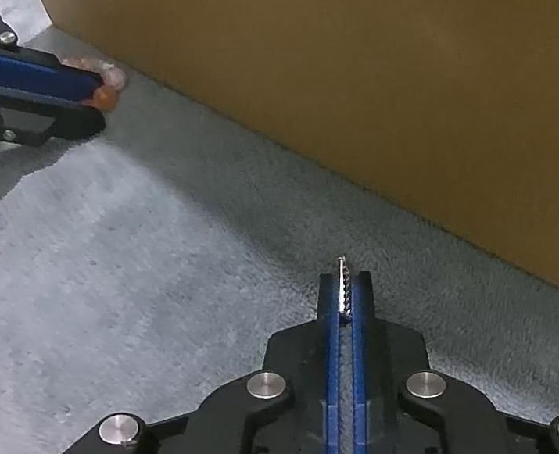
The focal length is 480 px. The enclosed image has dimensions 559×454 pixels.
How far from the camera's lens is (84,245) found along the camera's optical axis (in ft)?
0.48

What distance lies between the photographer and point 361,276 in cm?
12.0

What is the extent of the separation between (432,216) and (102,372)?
0.333 ft

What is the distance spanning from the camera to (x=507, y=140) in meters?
0.09

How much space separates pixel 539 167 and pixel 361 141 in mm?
48

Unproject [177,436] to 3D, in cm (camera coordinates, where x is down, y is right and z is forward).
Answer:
(3.8, -1.9, 8.0)

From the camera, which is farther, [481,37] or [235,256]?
[235,256]

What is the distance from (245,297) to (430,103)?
0.07m

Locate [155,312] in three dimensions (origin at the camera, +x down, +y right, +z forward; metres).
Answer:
(0.024, -0.035, 0.131)

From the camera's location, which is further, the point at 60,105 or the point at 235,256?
the point at 60,105

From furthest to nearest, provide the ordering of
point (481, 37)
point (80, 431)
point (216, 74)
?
point (216, 74) → point (80, 431) → point (481, 37)

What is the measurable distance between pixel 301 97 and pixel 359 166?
2.6 cm

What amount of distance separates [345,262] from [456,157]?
0.04 metres

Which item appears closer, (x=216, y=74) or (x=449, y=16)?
(x=449, y=16)

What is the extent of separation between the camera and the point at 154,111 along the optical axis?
0.566 ft

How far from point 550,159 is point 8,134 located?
0.17m

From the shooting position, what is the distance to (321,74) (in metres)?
0.11

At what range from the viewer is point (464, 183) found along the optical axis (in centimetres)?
10.6

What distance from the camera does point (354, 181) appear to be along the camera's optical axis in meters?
0.14

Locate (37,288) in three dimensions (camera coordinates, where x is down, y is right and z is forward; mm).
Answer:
(21, -78, 140)

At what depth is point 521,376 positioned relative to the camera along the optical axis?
0.346ft

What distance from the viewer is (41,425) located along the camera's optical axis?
0.12 m

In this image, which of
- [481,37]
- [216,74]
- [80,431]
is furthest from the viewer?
[216,74]
